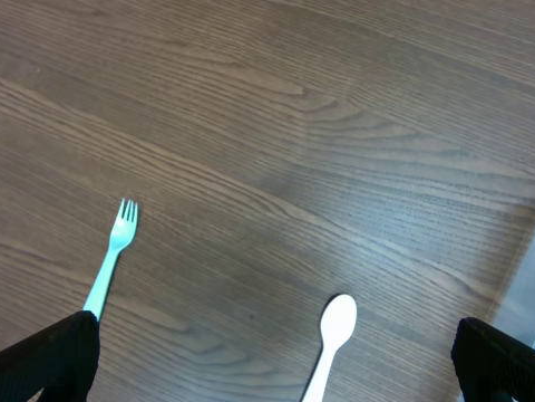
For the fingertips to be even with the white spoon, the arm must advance 8.0 inches.
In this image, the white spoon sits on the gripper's right.
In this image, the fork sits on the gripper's left.
